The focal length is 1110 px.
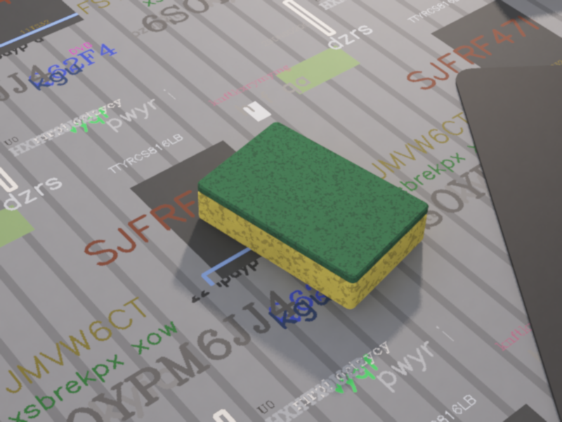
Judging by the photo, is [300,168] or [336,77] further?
[336,77]

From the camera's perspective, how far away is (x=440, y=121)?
70.9cm

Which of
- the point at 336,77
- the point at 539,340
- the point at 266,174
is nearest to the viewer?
the point at 539,340

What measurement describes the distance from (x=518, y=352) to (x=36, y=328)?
0.829ft

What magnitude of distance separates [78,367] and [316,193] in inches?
6.35

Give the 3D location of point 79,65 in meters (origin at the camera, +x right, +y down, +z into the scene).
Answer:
(-0.134, -0.097, 0.741)

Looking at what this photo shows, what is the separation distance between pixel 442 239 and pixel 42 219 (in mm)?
230

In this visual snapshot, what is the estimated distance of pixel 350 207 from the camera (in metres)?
0.61

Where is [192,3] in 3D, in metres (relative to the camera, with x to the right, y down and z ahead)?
(-0.063, -0.147, 0.793)

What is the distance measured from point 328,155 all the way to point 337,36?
0.15 meters

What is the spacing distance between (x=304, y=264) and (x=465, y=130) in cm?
16.8

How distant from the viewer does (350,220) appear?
0.61m

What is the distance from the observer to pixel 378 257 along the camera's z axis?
0.59m

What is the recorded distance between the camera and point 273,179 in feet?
2.06

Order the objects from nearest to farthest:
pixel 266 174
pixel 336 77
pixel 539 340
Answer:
pixel 539 340, pixel 266 174, pixel 336 77

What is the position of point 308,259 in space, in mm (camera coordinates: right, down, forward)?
(15, 26, 595)

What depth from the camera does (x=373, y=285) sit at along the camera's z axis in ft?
1.98

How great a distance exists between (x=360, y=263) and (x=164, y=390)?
0.397ft

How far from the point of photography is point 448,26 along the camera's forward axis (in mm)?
781

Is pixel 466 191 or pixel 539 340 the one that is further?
pixel 466 191

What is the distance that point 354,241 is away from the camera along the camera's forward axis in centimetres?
59.5

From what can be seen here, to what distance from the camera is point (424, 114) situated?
713 millimetres

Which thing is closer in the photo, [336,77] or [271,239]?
[271,239]
